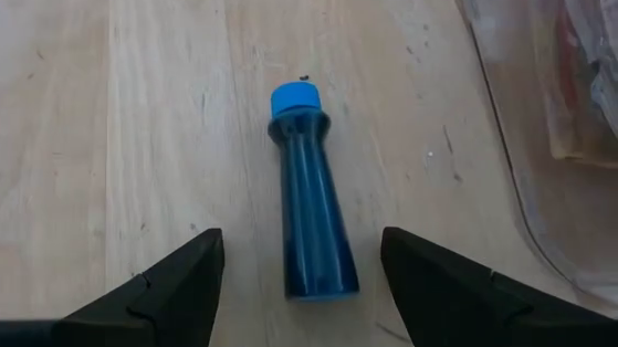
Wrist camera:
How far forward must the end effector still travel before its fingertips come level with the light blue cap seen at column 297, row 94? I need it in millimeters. 15
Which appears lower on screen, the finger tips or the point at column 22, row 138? the finger tips
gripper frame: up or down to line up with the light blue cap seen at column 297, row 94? up
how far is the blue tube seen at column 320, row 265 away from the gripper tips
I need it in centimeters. 1.7
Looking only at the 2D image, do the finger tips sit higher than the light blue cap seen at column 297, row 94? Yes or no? no
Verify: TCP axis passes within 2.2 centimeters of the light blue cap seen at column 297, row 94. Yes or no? no
